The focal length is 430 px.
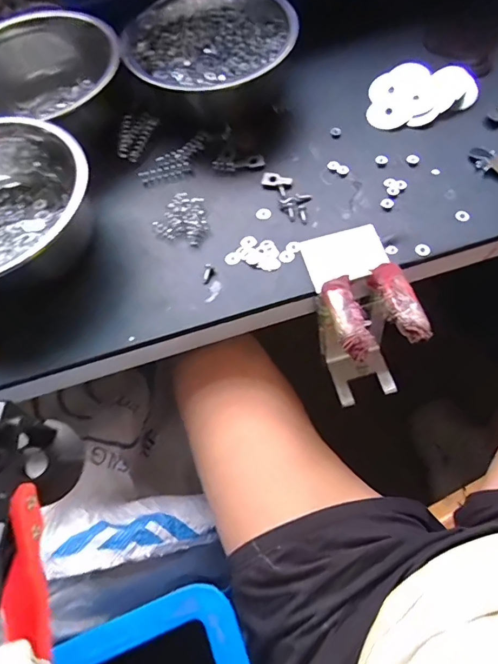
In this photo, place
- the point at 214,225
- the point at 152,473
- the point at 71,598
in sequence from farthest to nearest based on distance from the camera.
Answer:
1. the point at 152,473
2. the point at 71,598
3. the point at 214,225

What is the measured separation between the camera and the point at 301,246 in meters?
0.42

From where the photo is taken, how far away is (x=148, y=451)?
1.991 feet

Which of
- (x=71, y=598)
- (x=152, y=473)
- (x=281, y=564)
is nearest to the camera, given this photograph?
(x=281, y=564)

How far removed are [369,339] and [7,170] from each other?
1.173 ft

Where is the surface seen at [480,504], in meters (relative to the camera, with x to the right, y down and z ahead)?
(0.246, 0.182, 0.439)

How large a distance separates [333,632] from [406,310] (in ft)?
0.92

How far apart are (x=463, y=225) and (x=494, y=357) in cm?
47.1

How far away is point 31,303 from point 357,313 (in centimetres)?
31.4

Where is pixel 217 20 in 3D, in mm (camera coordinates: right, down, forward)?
(-35, -372, 515)

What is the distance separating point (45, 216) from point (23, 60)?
0.594 feet

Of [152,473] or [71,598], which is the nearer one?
[71,598]

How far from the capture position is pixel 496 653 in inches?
11.28

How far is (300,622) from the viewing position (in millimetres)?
372

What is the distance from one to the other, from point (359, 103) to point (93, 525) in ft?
1.78

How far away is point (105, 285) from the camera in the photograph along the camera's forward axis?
451 millimetres

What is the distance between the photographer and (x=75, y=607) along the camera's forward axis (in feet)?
1.67

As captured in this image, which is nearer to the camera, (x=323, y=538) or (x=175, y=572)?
(x=323, y=538)

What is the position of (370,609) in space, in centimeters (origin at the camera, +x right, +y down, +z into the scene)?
(10.6, 23.8, 36.9)

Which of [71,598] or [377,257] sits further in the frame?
[71,598]

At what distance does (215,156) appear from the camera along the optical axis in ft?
1.57

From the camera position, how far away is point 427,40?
503 millimetres

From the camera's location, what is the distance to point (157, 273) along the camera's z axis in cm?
44.1
